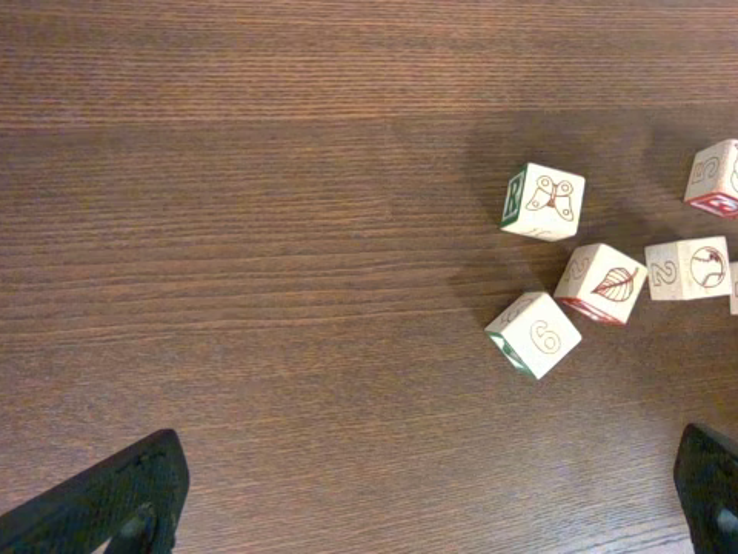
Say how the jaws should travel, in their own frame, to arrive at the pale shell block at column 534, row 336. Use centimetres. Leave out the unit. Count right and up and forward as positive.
[4.8, -5.7, 13.1]
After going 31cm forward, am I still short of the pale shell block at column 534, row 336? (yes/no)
No.
